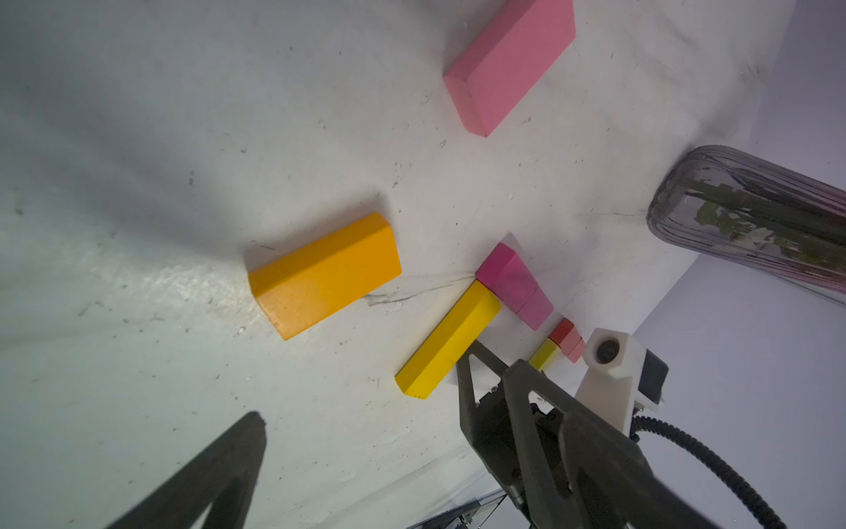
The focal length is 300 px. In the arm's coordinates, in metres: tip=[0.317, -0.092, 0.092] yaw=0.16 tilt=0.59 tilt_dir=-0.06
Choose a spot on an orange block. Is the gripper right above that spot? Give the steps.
Orange block: at (325, 273)
Going straight down, the gripper lands at: (344, 313)
Gap right in the picture ≈ -0.004 m
Gap up in the picture ≈ 0.023 m
Picture right, in the arm's axes = (cos(yaw), sin(yaw)) = (cos(0.16), sin(0.16)) = (0.987, 0.159)
Picture up, in the arm's axes = (-sin(yaw), cos(yaw)) = (-0.159, 0.987)
Move = gap right × picture right + gap up × picture up = -0.004 × (0.987, 0.159) + 0.023 × (-0.159, 0.987) = (-0.008, 0.022) m
New position = tip + move = (0.317, -0.092) + (-0.008, 0.022) = (0.309, -0.070) m
Length of the move = √((-0.008)² + 0.022²) = 0.023 m
Lined up (within 0.02 m)? 0.023 ≥ 0.02, so no
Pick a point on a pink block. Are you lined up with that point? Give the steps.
Pink block: at (507, 59)
Going straight down, the gripper lands at: (344, 313)
Gap right in the picture ≈ 0.082 m
Gap up in the picture ≈ 0.091 m
Picture right, in the arm's axes = (cos(yaw), sin(yaw)) = (cos(0.16), sin(0.16)) = (0.987, 0.159)
Picture up, in the arm's axes = (-sin(yaw), cos(yaw)) = (-0.159, 0.987)
Move = gap right × picture right + gap up × picture up = 0.082 × (0.987, 0.159) + 0.091 × (-0.159, 0.987) = (0.066, 0.103) m
New position = tip + move = (0.317, -0.092) + (0.066, 0.103) = (0.383, 0.011) m
Length of the move = √(0.066² + 0.103²) = 0.122 m
Lined up (within 0.02 m)? 0.122 ≥ 0.02, so no
